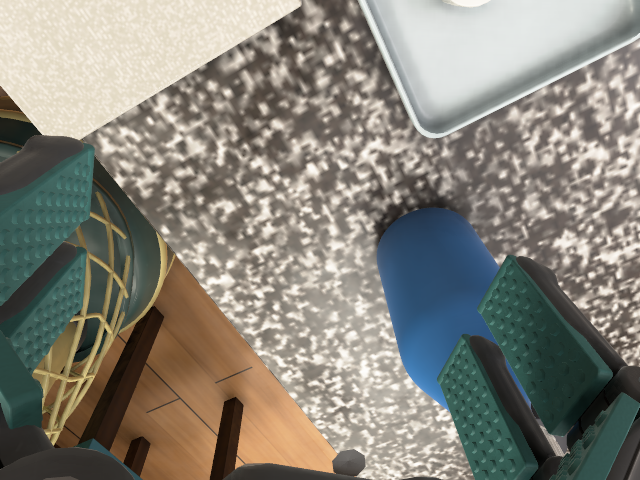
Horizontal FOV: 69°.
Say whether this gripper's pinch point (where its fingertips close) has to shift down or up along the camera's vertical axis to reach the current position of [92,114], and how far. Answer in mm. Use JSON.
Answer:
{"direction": "up", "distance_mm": 80}

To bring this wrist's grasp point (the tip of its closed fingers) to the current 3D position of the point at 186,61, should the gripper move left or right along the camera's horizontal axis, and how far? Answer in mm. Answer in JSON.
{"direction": "left", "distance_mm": 61}

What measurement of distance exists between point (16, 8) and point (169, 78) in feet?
0.252

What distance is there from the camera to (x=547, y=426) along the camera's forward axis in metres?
0.104

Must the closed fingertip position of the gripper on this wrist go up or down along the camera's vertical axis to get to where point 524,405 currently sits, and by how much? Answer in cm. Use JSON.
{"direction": "down", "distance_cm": 3.3}

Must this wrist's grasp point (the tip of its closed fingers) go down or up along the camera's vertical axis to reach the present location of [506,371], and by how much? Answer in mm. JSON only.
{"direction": "down", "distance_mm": 27}

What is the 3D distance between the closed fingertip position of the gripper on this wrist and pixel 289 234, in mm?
176

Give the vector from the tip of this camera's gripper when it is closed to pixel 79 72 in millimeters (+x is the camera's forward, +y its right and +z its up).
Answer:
(110, -118, 99)

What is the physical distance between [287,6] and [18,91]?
0.490 feet

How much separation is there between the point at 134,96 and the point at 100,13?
0.041m

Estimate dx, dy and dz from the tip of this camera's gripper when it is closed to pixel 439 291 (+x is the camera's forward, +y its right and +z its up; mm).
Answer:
(91, 66, -13)

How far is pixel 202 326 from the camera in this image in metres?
1.310

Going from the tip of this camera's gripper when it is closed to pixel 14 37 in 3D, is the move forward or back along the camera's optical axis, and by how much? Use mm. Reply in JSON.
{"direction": "forward", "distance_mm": 101}

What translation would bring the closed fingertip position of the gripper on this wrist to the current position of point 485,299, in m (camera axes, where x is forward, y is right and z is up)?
(0.003, 0.057, -0.006)

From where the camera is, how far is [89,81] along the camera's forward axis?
0.248 meters

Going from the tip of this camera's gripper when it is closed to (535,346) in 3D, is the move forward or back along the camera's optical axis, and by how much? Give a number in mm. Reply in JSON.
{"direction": "back", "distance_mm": 22}

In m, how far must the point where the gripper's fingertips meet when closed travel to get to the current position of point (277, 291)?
0.200

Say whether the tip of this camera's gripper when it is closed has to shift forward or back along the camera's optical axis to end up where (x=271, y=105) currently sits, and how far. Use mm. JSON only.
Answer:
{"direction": "forward", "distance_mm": 133}

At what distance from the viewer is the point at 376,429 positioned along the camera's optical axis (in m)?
0.407

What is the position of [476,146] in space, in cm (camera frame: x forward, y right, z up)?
(28.4, 9.5, 5.7)
